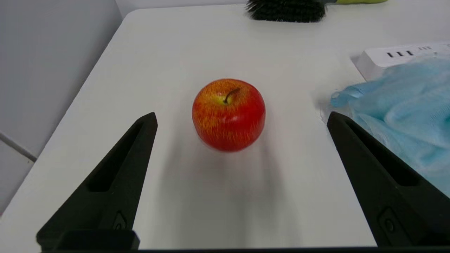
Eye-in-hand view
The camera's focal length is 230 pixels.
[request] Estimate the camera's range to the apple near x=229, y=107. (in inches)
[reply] Roughly 9.0 in
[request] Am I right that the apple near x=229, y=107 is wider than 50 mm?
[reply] Yes
